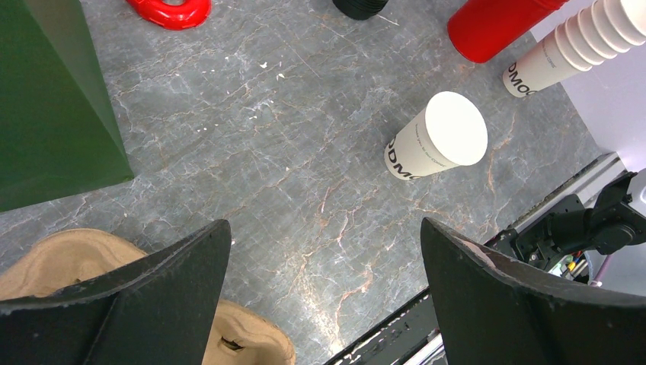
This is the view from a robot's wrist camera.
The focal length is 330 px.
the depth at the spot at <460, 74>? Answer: approximately 56.6 cm
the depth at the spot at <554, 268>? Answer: approximately 52.2 cm
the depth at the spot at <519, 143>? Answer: approximately 57.8 cm
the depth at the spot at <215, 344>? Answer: approximately 28.4 cm
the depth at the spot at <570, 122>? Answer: approximately 65.8 cm
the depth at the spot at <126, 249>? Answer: approximately 24.1 cm
